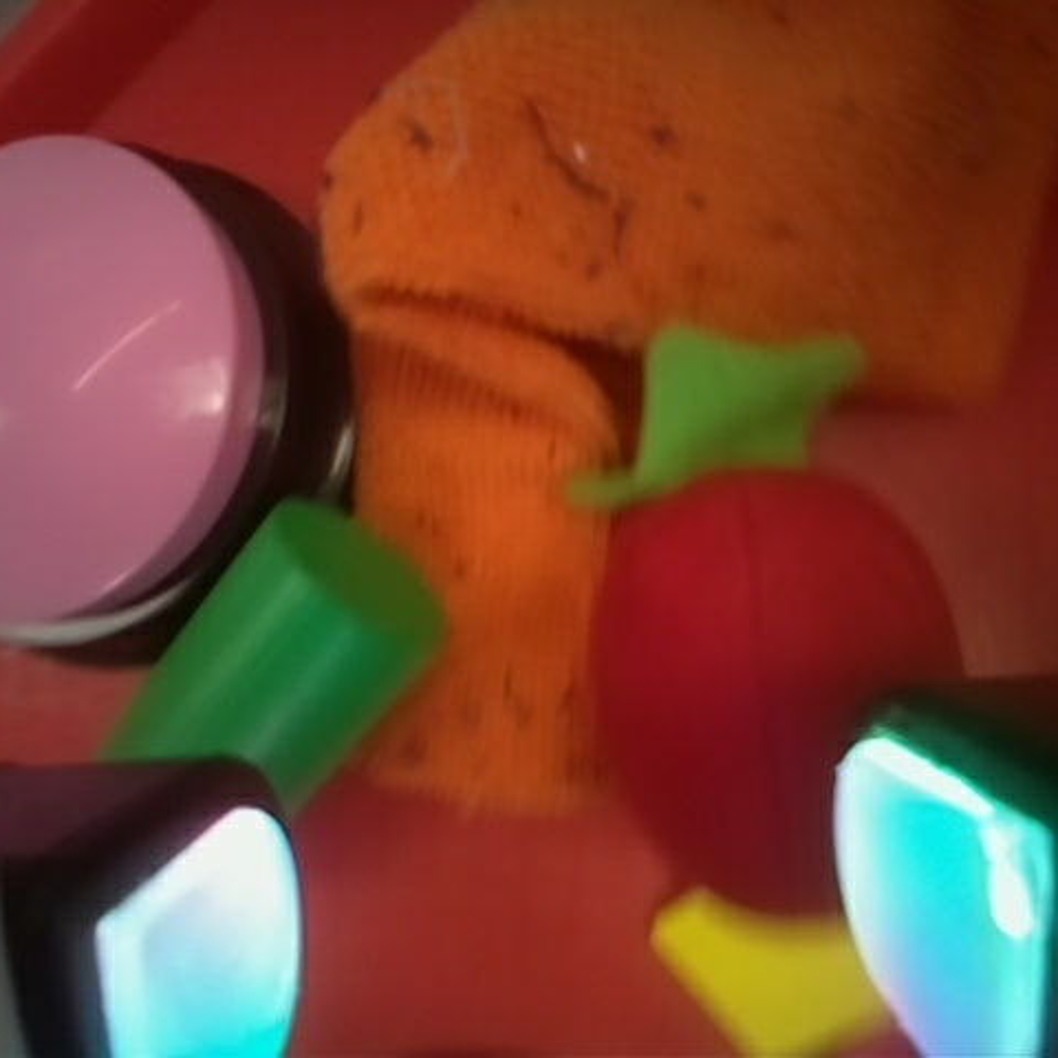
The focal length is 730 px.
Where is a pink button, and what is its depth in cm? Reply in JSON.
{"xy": [60, 375], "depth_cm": 9.2}
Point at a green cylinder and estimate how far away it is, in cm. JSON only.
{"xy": [278, 660], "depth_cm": 8.7}
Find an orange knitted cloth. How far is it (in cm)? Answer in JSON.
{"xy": [719, 199], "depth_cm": 8.6}
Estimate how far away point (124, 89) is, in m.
0.127
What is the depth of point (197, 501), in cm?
9.2
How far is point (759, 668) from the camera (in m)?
0.072
